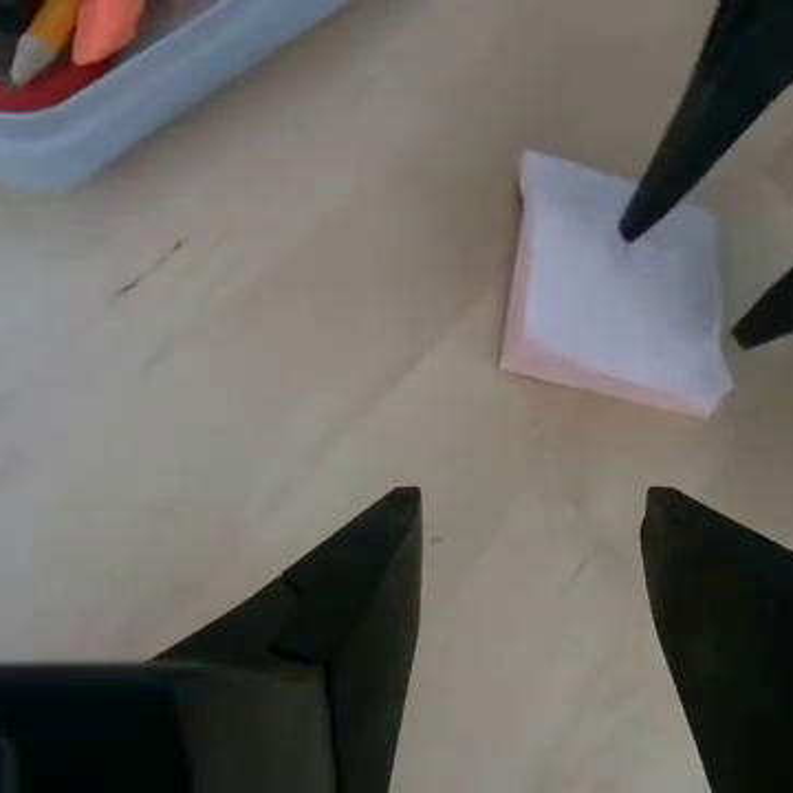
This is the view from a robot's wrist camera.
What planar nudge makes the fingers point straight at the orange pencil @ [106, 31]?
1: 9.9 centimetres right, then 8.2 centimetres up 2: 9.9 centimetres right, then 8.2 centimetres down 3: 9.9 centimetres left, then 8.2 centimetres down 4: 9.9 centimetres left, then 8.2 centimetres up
4
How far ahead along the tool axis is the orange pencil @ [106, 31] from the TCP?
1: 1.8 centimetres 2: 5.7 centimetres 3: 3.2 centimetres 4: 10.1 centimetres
4
